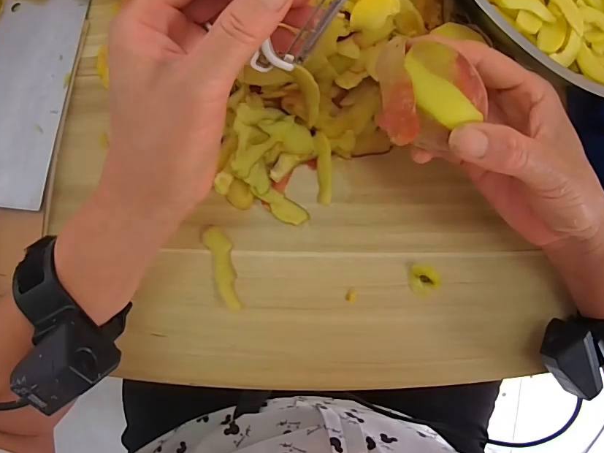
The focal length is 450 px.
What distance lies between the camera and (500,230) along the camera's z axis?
0.290m

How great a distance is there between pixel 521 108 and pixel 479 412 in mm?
416

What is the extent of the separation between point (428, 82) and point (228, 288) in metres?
0.177

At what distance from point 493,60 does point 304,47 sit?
0.332 ft

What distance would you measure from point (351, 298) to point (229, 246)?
3.36 inches

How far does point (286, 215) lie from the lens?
287mm

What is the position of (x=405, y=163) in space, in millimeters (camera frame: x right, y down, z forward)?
(71, -42, 300)

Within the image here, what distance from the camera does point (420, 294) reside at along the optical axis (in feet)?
0.943

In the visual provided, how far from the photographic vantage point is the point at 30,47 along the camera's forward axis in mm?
286

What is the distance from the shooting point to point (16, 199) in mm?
271

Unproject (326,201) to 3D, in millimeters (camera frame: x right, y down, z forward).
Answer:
(16, -16, 291)

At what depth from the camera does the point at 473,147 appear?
185mm

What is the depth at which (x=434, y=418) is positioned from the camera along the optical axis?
0.459m

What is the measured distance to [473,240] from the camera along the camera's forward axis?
0.950 feet

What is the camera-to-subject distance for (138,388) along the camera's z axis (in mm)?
496

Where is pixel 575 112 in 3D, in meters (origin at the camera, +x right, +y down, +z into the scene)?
(0.216, -0.087, 0.298)
